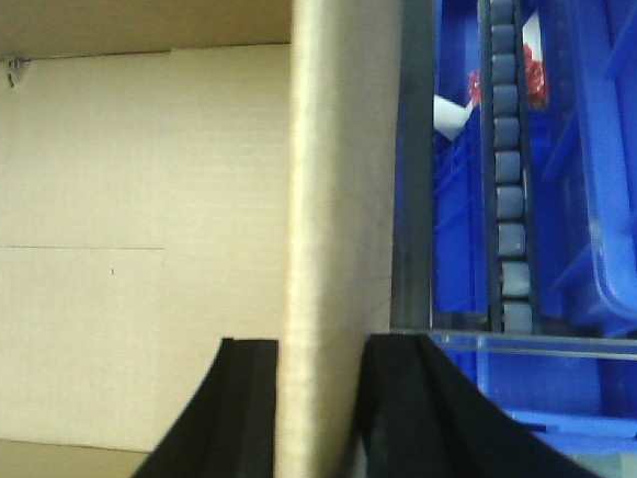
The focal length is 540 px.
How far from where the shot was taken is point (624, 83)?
30.0 cm

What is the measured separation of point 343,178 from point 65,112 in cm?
33.5

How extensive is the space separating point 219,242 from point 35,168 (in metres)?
0.140

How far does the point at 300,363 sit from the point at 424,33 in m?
0.418

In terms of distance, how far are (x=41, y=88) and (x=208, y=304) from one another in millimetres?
188

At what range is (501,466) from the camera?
0.070m

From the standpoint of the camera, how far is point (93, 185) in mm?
353

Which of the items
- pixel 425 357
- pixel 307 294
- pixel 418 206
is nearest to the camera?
pixel 307 294

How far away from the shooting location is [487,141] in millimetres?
485

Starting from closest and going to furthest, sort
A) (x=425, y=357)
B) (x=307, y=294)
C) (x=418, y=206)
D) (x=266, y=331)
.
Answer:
(x=307, y=294) < (x=425, y=357) < (x=266, y=331) < (x=418, y=206)

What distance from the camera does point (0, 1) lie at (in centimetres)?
28.8

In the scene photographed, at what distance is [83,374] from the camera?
34.3cm

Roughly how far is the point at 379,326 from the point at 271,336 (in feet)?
0.607

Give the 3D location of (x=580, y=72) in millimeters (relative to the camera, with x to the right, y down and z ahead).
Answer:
(150, -96, 317)

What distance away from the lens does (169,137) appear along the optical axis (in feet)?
1.124

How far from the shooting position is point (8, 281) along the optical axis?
360 millimetres

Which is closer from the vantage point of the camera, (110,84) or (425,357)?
(425,357)

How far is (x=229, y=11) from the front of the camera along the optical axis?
0.289m

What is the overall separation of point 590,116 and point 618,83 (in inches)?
1.03

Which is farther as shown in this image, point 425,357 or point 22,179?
point 22,179

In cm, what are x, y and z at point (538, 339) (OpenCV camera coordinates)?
(15.6, 7.1, 39.6)

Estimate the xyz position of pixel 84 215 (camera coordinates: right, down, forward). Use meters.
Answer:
(-0.148, -0.015, 0.353)
